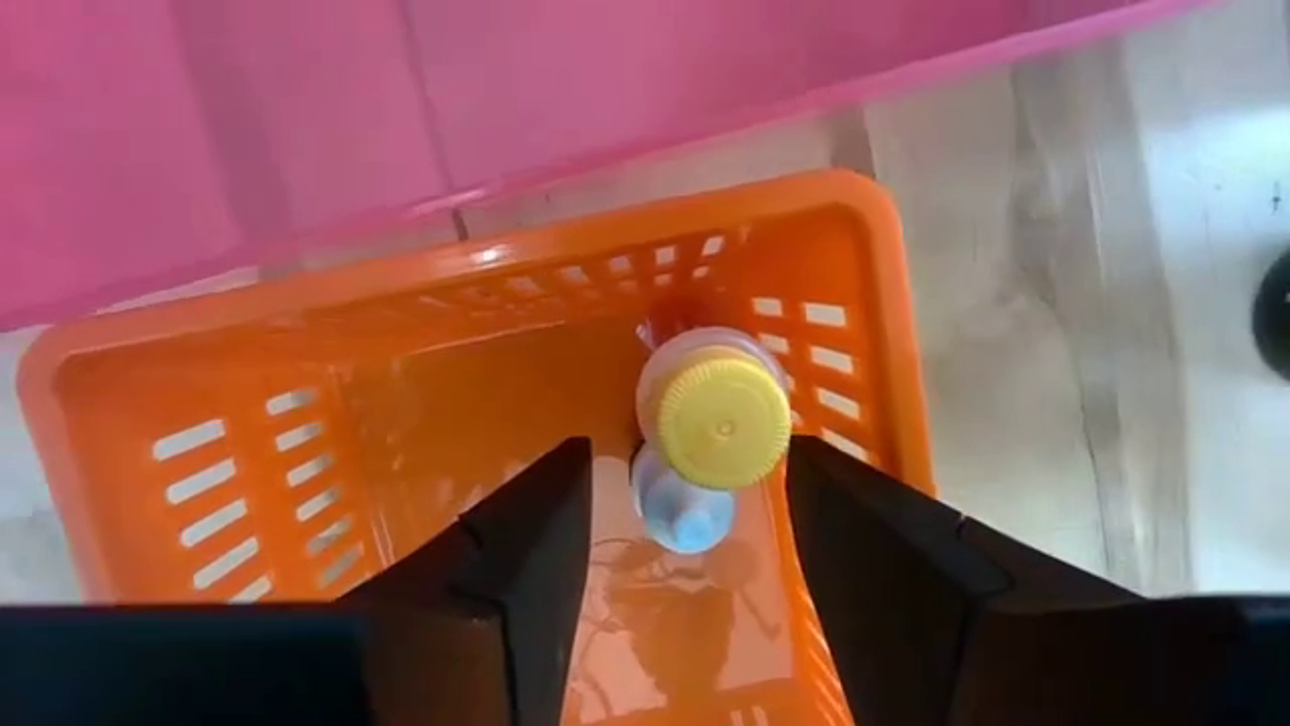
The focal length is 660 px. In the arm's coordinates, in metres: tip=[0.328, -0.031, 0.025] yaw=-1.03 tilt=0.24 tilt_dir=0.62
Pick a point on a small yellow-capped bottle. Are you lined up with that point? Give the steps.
Small yellow-capped bottle: at (716, 418)
Spot straight below the gripper: (704, 470)
Error right in the image ≈ -0.002 m
Error up in the image ≈ 0.015 m
Image right, in the arm's axes = (cos(yaw), sin(yaw)) = (cos(-1.03), sin(-1.03)) = (0.515, -0.857)
Image up, in the arm's axes = (-sin(yaw), cos(yaw)) = (0.857, 0.515)
Move = error right × image right + error up × image up = -0.002 × (0.515, -0.857) + 0.015 × (0.857, 0.515) = (0.012, 0.009) m
Target = tip + move = (0.328, -0.031) + (0.012, 0.009) = (0.340, -0.022) m
Distance to move = √(0.012² + 0.009²) = 0.015 m
Lined up (within 0.02 m)? 0.015 < 0.02, so yes
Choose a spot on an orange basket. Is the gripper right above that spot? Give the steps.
Orange basket: at (303, 446)
Spot straight below the gripper: (704, 470)
Error right in the image ≈ -0.077 m
Error up in the image ≈ -0.003 m
Image right, in the arm's axes = (cos(yaw), sin(yaw)) = (cos(-1.03), sin(-1.03)) = (0.515, -0.857)
Image up, in the arm's axes = (-sin(yaw), cos(yaw)) = (0.857, 0.515)
Move = error right × image right + error up × image up = -0.077 × (0.515, -0.857) + (-0.003) × (0.857, 0.515) = (-0.042, 0.064) m
Target = tip + move = (0.328, -0.031) + (-0.042, 0.064) = (0.286, 0.033) m
Distance to move = √((-0.042)² + 0.064²) = 0.077 m
Lined up (within 0.02 m)? 0.077 ≥ 0.02, so no
